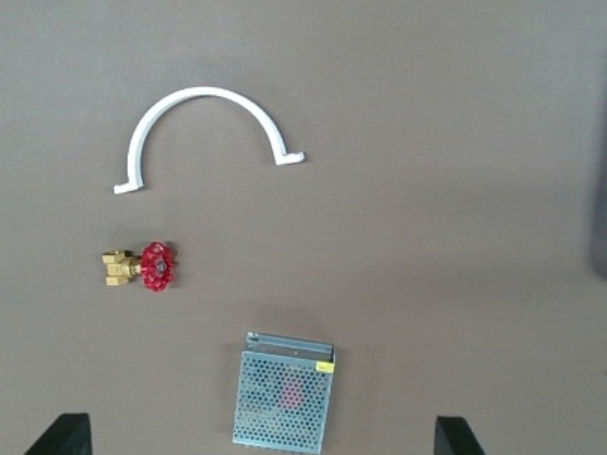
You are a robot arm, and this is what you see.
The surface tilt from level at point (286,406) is 1°.
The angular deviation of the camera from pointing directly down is 11°.
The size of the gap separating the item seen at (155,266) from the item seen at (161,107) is 5.7 centimetres.
